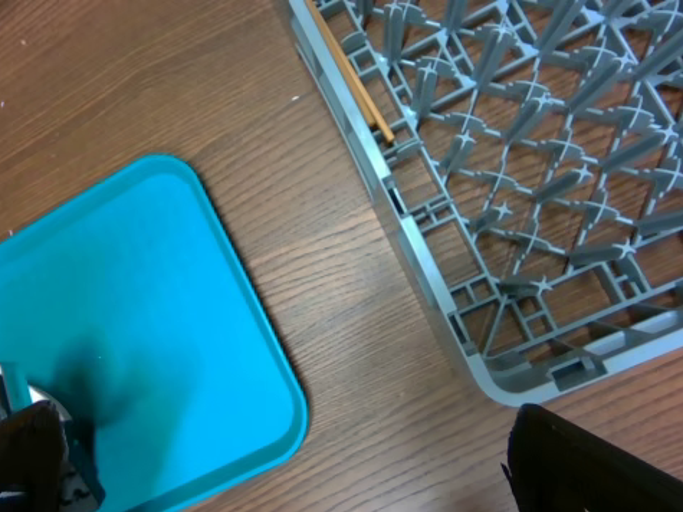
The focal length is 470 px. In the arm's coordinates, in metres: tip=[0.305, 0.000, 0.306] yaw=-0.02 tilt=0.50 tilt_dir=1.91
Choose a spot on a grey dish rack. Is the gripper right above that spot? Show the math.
Grey dish rack: at (594, 230)
Where the gripper would land: (355, 312)
Error right in the image ≈ 0.185 m
Error up in the image ≈ 0.069 m
Image right, in the arm's axes = (cos(yaw), sin(yaw)) = (cos(-0.02), sin(-0.02)) = (1.000, -0.020)
Image up, in the arm's axes = (-sin(yaw), cos(yaw)) = (0.020, 1.000)
Move = error right × image right + error up × image up = 0.185 × (1.000, -0.020) + 0.069 × (0.020, 1.000) = (0.186, 0.065) m
New position = tip + move = (0.305, 0.000) + (0.186, 0.065) = (0.491, 0.065) m
Length of the move = √(0.186² + 0.065²) = 0.197 m
Lined up (within 0.02 m)? 0.197 ≥ 0.02, so no
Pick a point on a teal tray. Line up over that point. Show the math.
Teal tray: at (108, 301)
Where the gripper would land: (355, 312)
Error right in the image ≈ -0.237 m
Error up in the image ≈ 0.005 m
Image right, in the arm's axes = (cos(yaw), sin(yaw)) = (cos(-0.02), sin(-0.02)) = (1.000, -0.020)
Image up, in the arm's axes = (-sin(yaw), cos(yaw)) = (0.020, 1.000)
Move = error right × image right + error up × image up = -0.237 × (1.000, -0.020) + 0.005 × (0.020, 1.000) = (-0.237, 0.010) m
New position = tip + move = (0.305, 0.000) + (-0.237, 0.010) = (0.068, 0.010) m
Length of the move = √((-0.237)² + 0.010²) = 0.237 m
Lined up to begin with (within 0.02 m)? 0.237 ≥ 0.02, so no
